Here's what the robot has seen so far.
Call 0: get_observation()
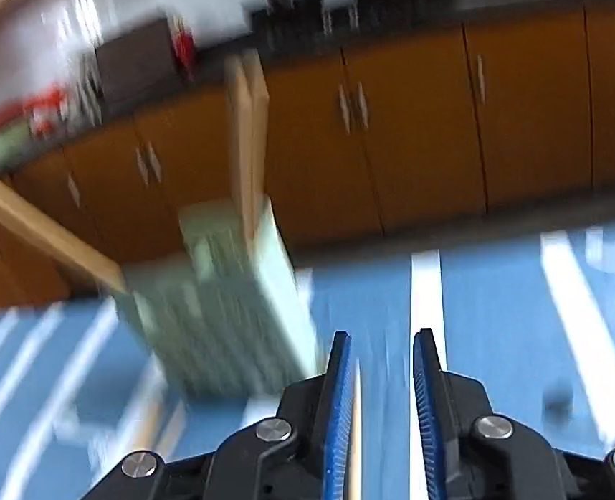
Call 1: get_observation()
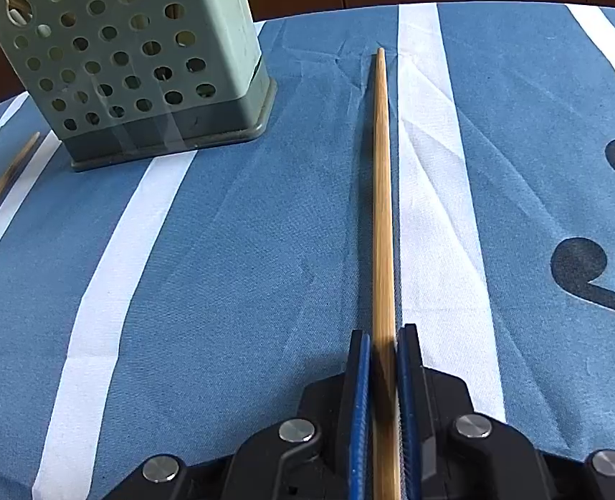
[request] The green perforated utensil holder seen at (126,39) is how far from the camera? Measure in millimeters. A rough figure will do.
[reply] about 172 mm
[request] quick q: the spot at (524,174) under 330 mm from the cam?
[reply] yes
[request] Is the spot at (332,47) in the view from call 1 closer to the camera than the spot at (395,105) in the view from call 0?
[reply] yes
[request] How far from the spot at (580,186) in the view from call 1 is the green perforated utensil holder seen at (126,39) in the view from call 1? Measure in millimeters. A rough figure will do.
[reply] about 203 mm
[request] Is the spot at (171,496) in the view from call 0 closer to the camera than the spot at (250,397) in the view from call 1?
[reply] yes
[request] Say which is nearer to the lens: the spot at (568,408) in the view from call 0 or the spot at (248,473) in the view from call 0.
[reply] the spot at (248,473) in the view from call 0
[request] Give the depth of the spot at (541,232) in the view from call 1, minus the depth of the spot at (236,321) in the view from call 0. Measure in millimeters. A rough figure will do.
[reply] -146 mm
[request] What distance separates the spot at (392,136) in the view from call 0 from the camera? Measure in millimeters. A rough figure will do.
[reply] about 1343 mm
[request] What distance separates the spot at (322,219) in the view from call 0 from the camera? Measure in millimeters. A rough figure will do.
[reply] about 1547 mm
